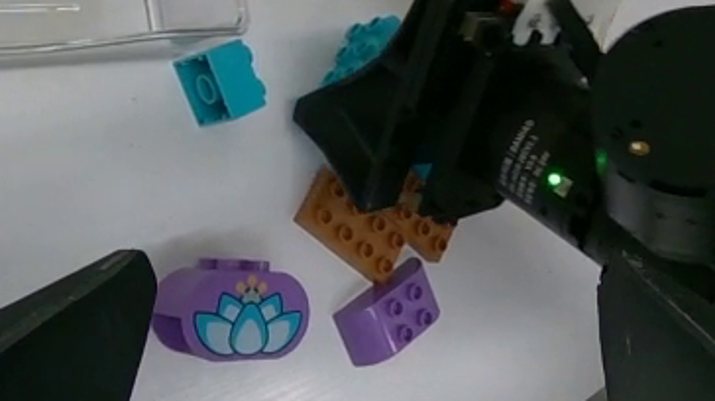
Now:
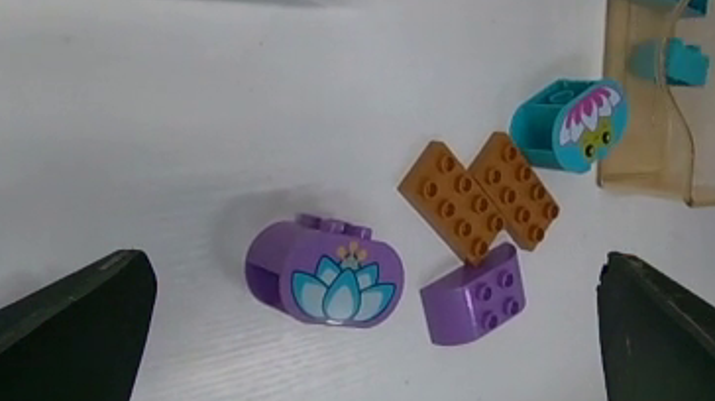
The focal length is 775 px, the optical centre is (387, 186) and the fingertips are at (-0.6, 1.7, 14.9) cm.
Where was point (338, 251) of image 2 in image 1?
[237, 287]
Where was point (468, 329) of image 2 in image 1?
[385, 346]
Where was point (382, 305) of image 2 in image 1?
[290, 333]
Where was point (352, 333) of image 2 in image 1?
[267, 365]
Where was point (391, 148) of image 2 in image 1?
[281, 183]
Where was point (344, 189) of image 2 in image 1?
[240, 228]
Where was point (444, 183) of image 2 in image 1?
[338, 208]
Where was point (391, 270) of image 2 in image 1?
[295, 298]
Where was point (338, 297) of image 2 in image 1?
[245, 332]
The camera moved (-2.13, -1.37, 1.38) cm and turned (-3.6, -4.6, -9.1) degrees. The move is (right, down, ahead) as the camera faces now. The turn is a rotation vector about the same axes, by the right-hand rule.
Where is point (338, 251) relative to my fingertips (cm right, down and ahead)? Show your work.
Match in image 1: (237, 287)
Lens distortion: small
Without the rotation = (237, 287) rotated by (3.6, 4.6, 9.1) degrees = (291, 217)
Disparity in x = 291 - 338 = -47 px
Pixels from centre = 291 - 387 = -96 px
Depth = (focal length * move right - pixels from centre * move ahead) / disparity = (775 * (-2.13) - (-96) * 1.38) / (-47) = (-1650.75 - (-132.48)) / (-47) = -1518.27 / (-47) = 32.3 cm
Right of the camera = (x - centre x) * depth / focal length = (338 - 387) * 32.3 / 775 = -2.0 cm
Down from the camera = (y - centre y) * depth / focal length = (251 - 186) * 32.3 / 775 = 2.7 cm
From the fingertips = (right, down, depth) - fingertips = (-2.0, 2.7, 32.3) - (-0.6, 1.7, 14.9) = (-1.4, 1.0, 17.4) cm
Between the fingers? no
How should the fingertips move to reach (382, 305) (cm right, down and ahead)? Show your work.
Match in image 1: (290, 333)
Lens distortion: small
Without the rotation = (290, 333) rotated by (3.6, 4.6, 9.1) degrees = (335, 270)
Disparity in x = 335 - 382 = -47 px
Pixels from centre = 335 - 387 = -52 px
Depth = (focal length * move right - pixels from centre * move ahead) / disparity = (775 * (-2.13) - (-52) * 1.38) / (-47) = (-1650.75 - (-71.76)) / (-47) = -1578.99 / (-47) = 33.6 cm
Right of the camera = (x - centre x) * depth / focal length = (382 - 387) * 33.6 / 775 = -0.2 cm
Down from the camera = (y - centre y) * depth / focal length = (305 - 186) * 33.6 / 775 = 5.2 cm
From the fingertips = (right, down, depth) - fingertips = (-0.2, 5.2, 33.6) - (-0.6, 1.7, 14.9) = (0.4, 3.5, 18.7) cm
Between the fingers? no
